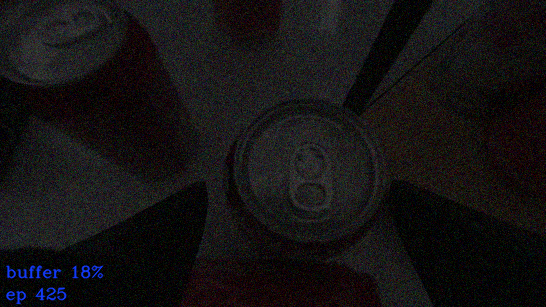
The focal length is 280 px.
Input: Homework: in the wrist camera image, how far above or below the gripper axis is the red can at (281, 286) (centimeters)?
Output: Down 5.8 cm.
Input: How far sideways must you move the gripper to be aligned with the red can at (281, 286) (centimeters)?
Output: Left 0.5 cm.
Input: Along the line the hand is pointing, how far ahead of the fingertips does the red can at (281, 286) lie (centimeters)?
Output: 1.3 cm.
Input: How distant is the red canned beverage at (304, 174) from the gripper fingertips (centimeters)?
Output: 1.6 cm.
